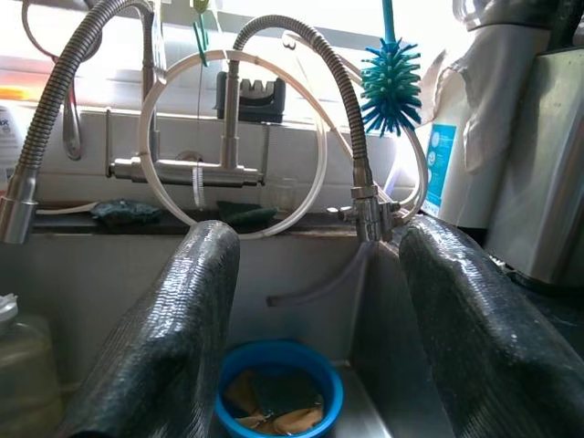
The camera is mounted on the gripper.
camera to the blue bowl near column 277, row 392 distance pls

about 471 millimetres

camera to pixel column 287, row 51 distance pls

about 445 millimetres

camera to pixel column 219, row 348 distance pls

about 77 millimetres

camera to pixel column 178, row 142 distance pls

about 470 millimetres

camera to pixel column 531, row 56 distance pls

about 380 millimetres

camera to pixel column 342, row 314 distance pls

about 538 millimetres

